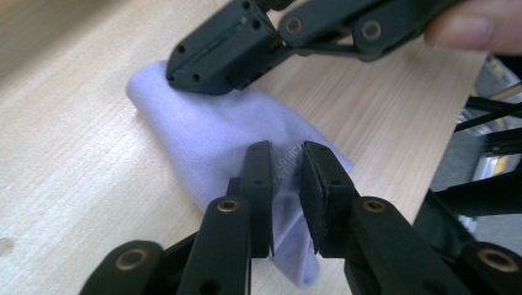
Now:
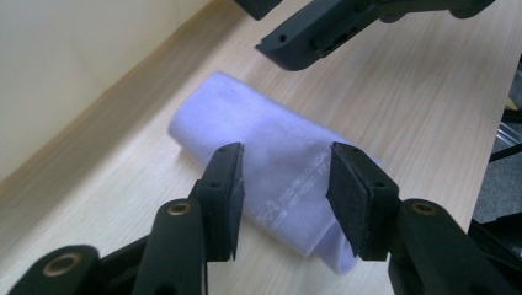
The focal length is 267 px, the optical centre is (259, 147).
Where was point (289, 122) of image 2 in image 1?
moved
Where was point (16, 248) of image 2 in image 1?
out of view
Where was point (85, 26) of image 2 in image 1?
out of view
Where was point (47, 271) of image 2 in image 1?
on the gripper
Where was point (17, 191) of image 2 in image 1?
out of view
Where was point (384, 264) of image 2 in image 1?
hidden
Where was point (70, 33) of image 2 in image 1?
out of view
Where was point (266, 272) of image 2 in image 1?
hidden
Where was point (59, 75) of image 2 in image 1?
out of view
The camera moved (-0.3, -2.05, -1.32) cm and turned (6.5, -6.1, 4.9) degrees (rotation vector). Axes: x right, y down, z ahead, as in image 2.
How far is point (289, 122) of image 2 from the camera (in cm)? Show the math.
Match in image 1: it moved, so can't triangulate
Depth ≈ 10.0 cm
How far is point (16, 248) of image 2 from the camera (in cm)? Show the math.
Match in image 1: out of view, so can't triangulate
Depth ≈ 11.5 cm
